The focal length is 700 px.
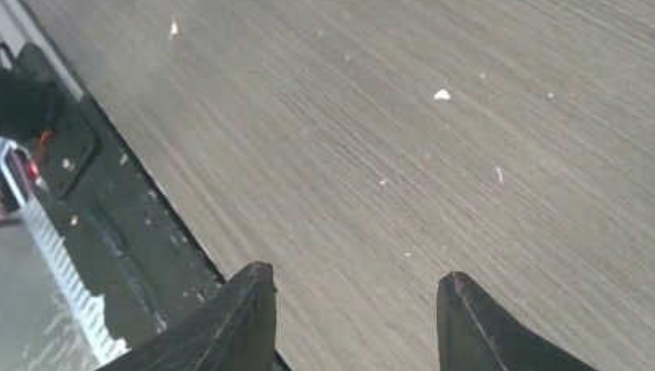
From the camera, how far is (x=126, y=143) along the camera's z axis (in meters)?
0.603

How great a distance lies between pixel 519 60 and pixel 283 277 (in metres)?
0.202

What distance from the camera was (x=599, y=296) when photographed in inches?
12.99

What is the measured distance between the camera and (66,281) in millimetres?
602

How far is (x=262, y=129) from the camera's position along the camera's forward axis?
1.649ft

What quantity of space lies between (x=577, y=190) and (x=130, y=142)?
38.7 centimetres

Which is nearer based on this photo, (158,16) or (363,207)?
(363,207)

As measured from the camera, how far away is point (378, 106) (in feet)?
1.449

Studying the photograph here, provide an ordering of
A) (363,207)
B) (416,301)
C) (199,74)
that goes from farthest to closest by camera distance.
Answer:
1. (199,74)
2. (363,207)
3. (416,301)

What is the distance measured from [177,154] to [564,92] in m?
0.310

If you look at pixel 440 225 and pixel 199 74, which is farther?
pixel 199 74

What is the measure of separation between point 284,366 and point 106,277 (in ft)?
0.661

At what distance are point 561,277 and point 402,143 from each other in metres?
0.130

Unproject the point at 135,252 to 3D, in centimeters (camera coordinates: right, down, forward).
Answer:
(-15.1, 5.4, 55.6)

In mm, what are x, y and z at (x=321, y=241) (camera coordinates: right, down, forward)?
(-3, 36, 445)

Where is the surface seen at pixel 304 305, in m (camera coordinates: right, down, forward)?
(-0.014, 0.077, 0.442)

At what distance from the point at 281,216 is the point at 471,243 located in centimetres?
14.4

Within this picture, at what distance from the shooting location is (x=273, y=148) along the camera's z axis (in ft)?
1.609

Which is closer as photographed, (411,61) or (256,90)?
(411,61)

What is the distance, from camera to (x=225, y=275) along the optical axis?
1.609 ft

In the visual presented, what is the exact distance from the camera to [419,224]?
0.402 meters

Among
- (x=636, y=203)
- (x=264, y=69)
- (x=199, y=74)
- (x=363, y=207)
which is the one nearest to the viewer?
(x=636, y=203)

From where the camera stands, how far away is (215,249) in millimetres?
504
